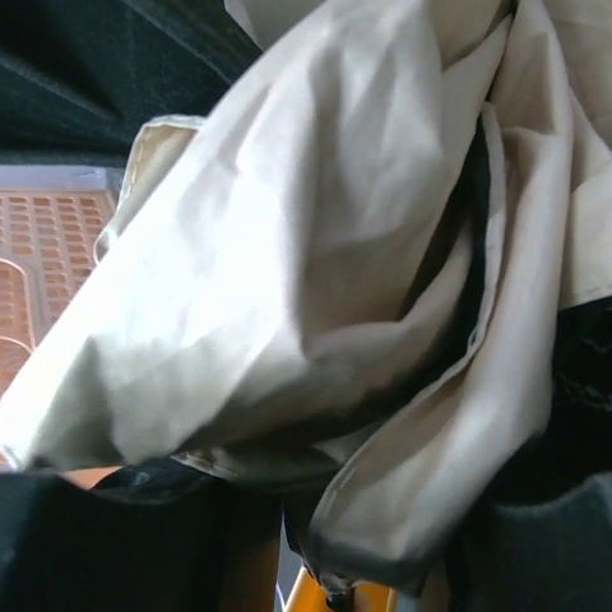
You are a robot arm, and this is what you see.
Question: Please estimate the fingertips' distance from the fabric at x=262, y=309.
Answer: The gap from the gripper tips to the fabric at x=262, y=309 is around 8.7 centimetres.

